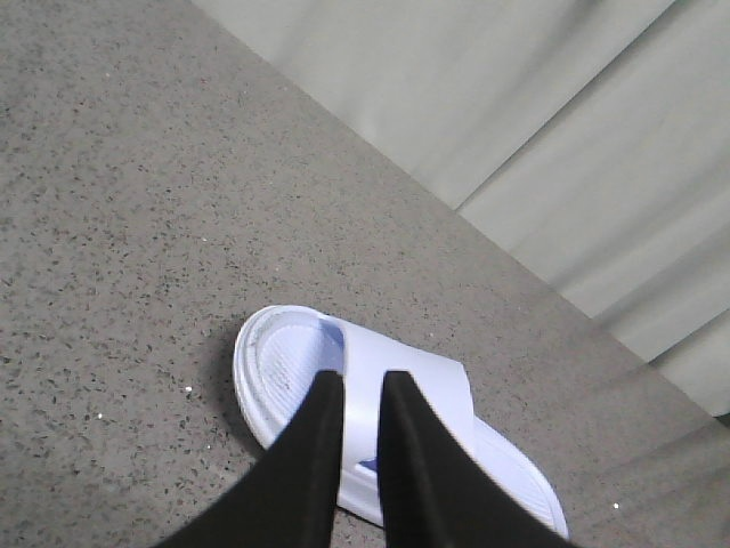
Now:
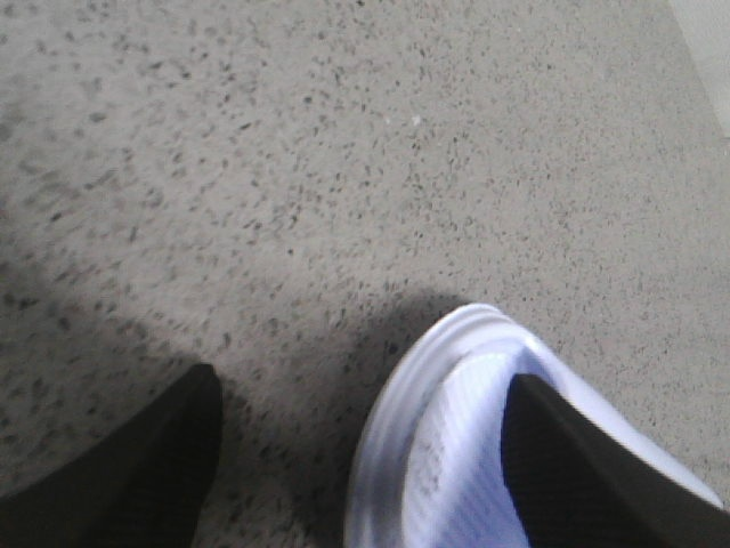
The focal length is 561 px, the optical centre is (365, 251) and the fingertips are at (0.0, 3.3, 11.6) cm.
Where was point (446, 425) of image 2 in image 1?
[283, 359]
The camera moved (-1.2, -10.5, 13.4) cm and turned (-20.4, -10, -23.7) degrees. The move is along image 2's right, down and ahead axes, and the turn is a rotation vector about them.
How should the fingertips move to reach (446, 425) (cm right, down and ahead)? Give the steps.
In image 1: (283, 359)
Lens distortion: small
Without the rotation = (283, 359) rotated by (20.4, 10, 23.7) degrees = (385, 140)
Parallax in y = 140 - 425 = -285 px
Pixels from centre = 140 - 251 = -111 px
Depth = (focal length · move down - pixels from centre · move ahead) / parallax = (561 · (-10.5) - (-111) · 13.4) / (-285) = (-5890.5 - (-1487.4)) / (-285) = -4403.1 / (-285) = 15.4 cm
Right of the camera = (x - centre x) · depth / focal length = (446 - 365) · 15.4 / 561 = 2.2 cm
Down from the camera = (y - centre y) · depth / focal length = (425 - 251) · 15.4 / 561 = 4.8 cm
Offset = (right, down, depth) - fingertips = (2.2, 4.8, 15.4) - (0.0, 3.3, 11.6) = (2.2, 1.5, 3.8) cm
Is that point where the fingertips would close? no
